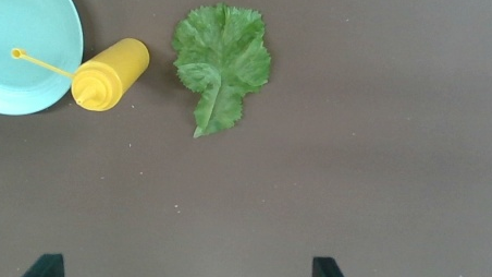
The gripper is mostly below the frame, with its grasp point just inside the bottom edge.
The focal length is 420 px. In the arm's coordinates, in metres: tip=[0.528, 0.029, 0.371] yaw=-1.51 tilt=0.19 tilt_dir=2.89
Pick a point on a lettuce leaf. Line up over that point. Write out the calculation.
Lettuce leaf: at (223, 59)
Spot straight below the gripper: (225, 73)
Offset right in the picture ≈ -0.002 m
Offset up in the picture ≈ 0.017 m
Picture right, in the arm's axes = (cos(yaw), sin(yaw)) = (cos(-1.51), sin(-1.51)) = (0.061, -0.998)
Picture up, in the arm's axes = (-sin(yaw), cos(yaw)) = (0.998, 0.061)
Move = offset right · picture right + offset up · picture up = -0.002 · (0.061, -0.998) + 0.017 · (0.998, 0.061) = (0.017, 0.003) m
Goal = tip + move = (0.528, 0.029) + (0.017, 0.003) = (0.545, 0.032) m
Length of the move = √(0.017² + 0.003²) = 0.017 m
Lined up already (within 0.02 m)? 0.017 < 0.02, so yes
